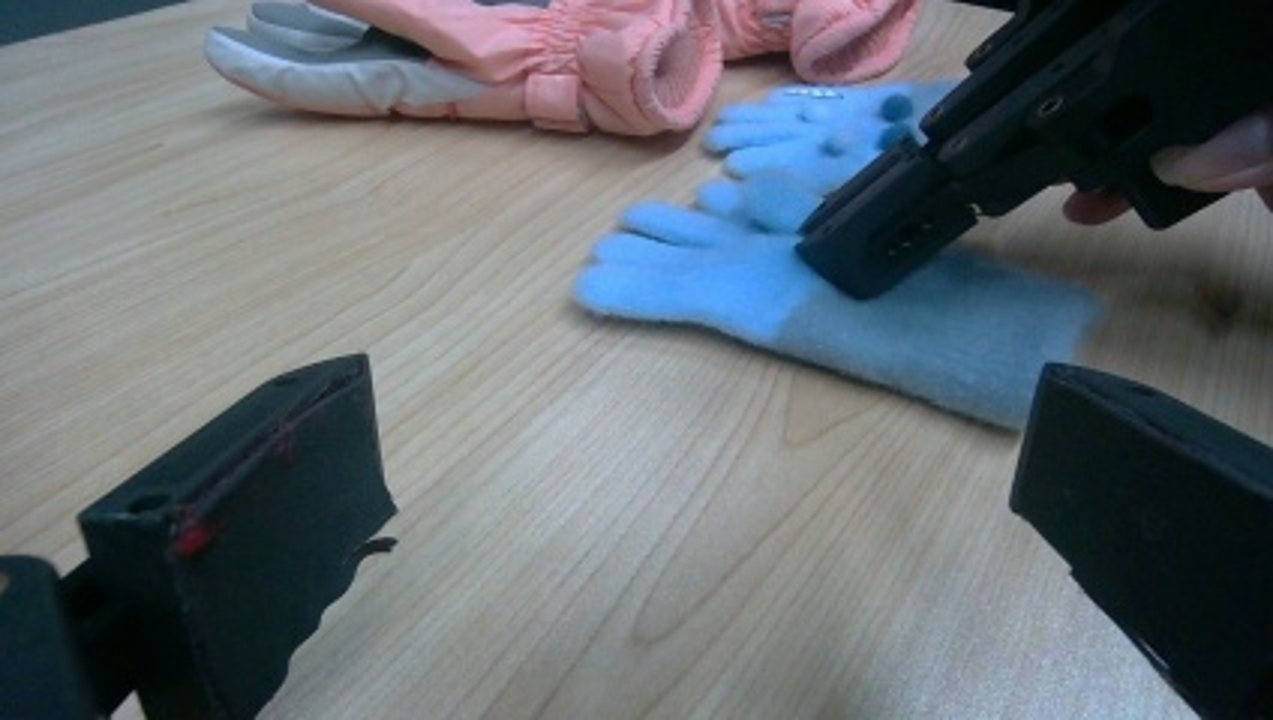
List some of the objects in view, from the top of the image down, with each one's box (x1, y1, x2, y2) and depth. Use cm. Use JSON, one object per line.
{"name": "pink winter glove", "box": [318, 0, 721, 135], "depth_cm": 22.8}
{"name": "light blue knit glove", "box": [706, 81, 958, 195], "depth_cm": 25.3}
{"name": "light blue knit glove", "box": [576, 174, 1099, 429], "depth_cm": 16.6}

